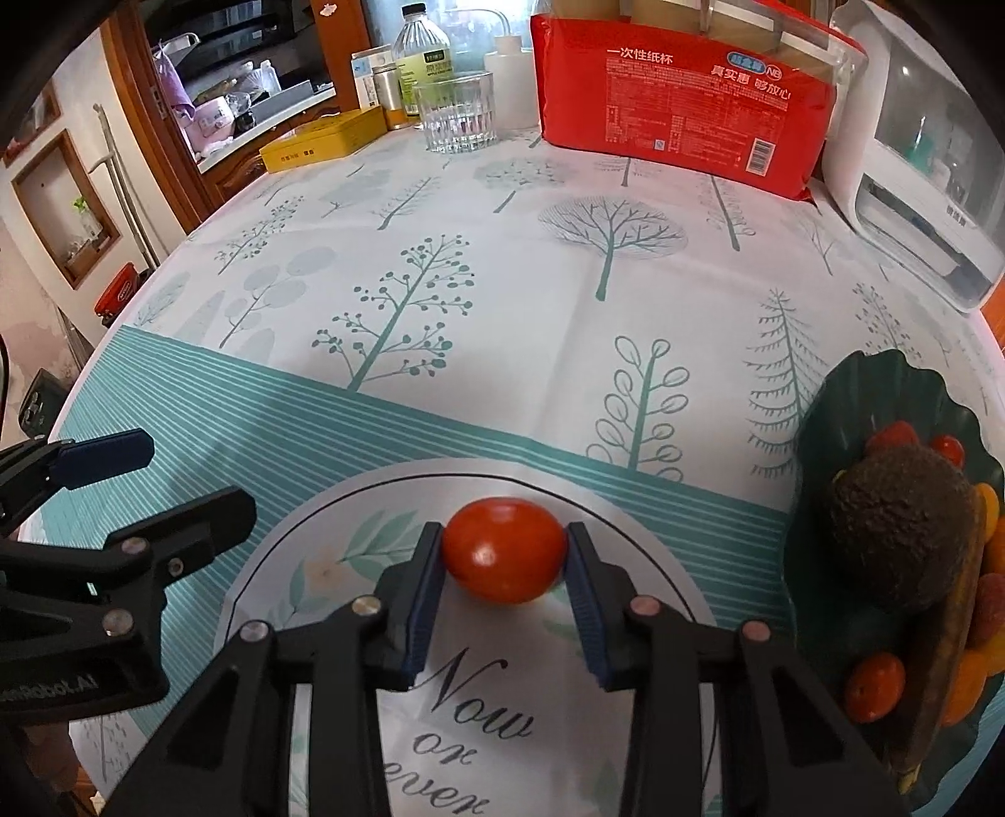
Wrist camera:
Query: Would you mind estimating how wide the tomato at (x=504, y=545) is? I need it in cm.
Result: 3.6 centimeters.
